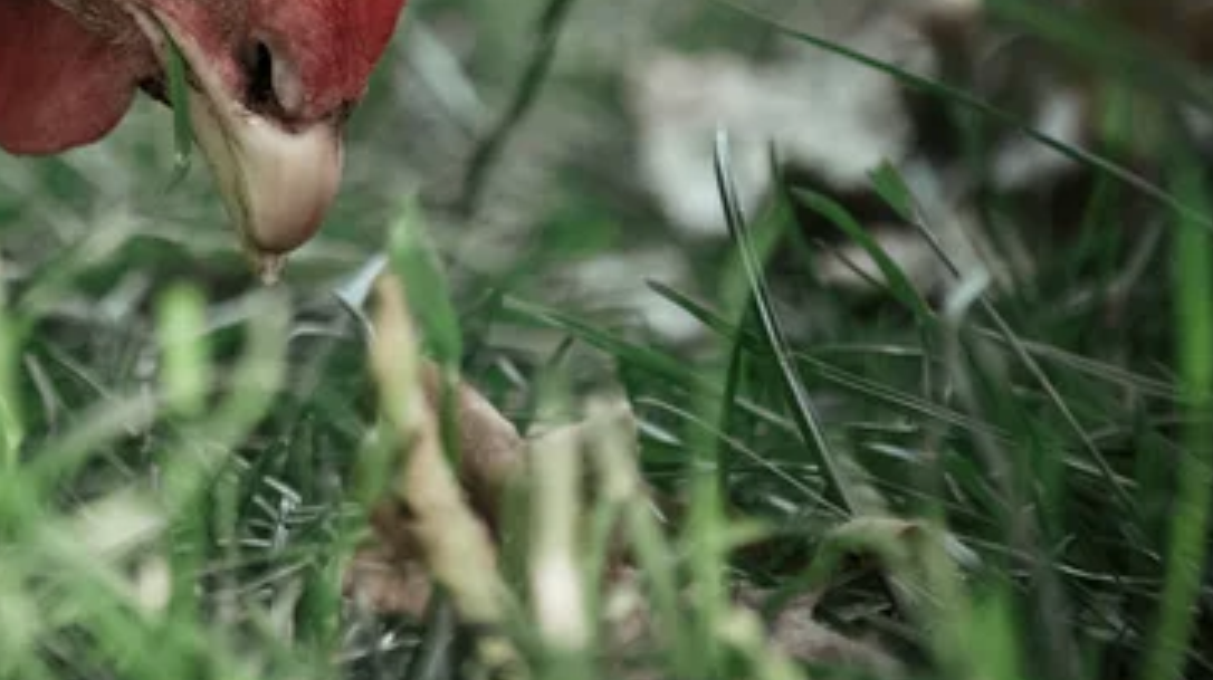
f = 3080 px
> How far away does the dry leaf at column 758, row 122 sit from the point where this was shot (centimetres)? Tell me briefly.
Roughly 49.0 centimeters.
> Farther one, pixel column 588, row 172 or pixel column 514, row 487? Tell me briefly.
Pixel column 588, row 172 is further away.
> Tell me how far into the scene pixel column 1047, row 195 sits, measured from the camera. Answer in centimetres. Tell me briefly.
Estimated at 45.5 centimeters.
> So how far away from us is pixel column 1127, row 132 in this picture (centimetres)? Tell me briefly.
I'd say 45.4 centimeters.
